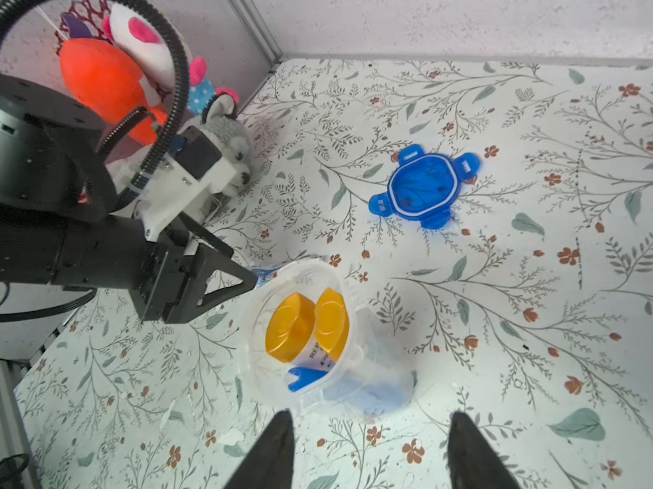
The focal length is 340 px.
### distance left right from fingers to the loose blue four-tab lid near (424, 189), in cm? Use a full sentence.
The TCP must translate sideways to align with the loose blue four-tab lid near (424, 189), by 6.0 cm to the right.

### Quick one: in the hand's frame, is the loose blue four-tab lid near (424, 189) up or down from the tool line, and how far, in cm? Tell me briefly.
You'd move 3.8 cm down.

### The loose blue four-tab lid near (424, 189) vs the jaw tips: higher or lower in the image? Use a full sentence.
In the image, the loose blue four-tab lid near (424, 189) appears higher than the jaw tips.

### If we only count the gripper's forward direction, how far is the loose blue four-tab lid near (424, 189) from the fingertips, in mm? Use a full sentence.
To be level with the loose blue four-tab lid near (424, 189), the gripper must still advance 316 mm.

